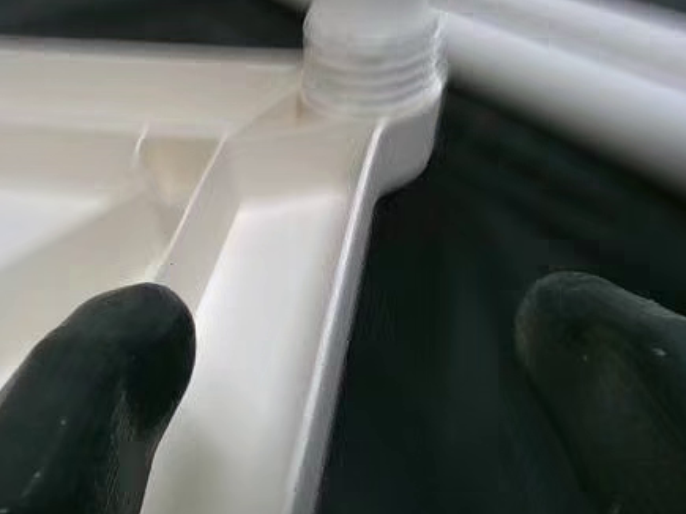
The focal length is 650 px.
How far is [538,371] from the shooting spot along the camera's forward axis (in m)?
0.096

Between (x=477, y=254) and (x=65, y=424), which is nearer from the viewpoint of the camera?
(x=65, y=424)

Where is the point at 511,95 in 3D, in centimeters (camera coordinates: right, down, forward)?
(8.0, -7.8, 31.9)

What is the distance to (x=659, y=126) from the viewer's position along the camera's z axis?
0.276m

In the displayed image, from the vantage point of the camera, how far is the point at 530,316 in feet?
0.318

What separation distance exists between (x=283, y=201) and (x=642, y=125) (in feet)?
0.513

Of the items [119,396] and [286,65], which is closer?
[119,396]

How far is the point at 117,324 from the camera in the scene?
0.078 meters

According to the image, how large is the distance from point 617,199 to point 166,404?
0.229m

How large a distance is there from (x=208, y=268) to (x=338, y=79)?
84 millimetres

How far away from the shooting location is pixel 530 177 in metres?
0.279

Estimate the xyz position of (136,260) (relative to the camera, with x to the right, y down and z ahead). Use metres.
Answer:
(-0.073, 0.001, 0.224)

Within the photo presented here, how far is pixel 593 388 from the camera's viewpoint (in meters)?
0.083

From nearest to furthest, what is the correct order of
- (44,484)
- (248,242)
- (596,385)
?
(44,484)
(596,385)
(248,242)

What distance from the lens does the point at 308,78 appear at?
244 mm

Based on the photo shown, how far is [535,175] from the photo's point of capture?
0.280 m

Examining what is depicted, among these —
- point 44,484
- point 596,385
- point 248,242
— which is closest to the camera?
point 44,484

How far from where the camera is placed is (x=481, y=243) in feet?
0.815

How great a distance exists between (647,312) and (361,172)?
155mm

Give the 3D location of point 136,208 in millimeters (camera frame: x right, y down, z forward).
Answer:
(-75, -17, 232)

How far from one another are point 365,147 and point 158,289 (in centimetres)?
15.8
